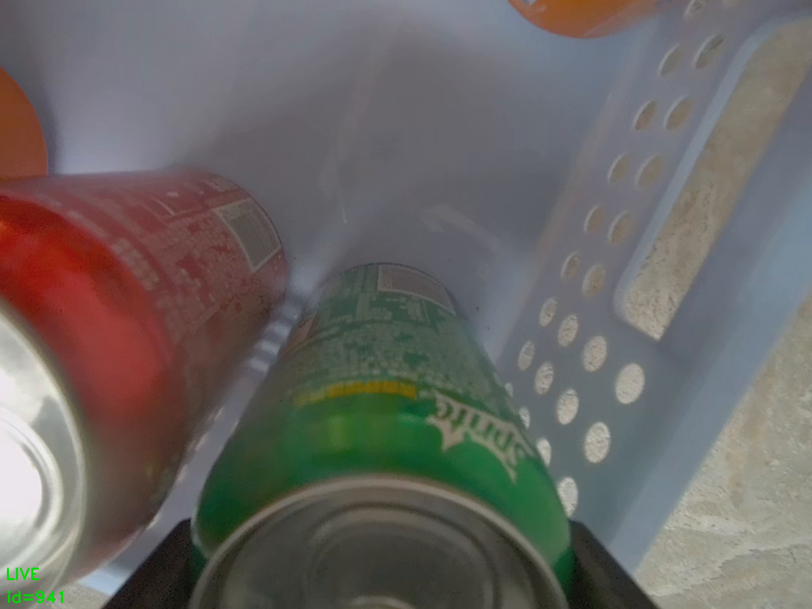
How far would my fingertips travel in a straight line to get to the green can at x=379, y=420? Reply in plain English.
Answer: approx 0.037 meters
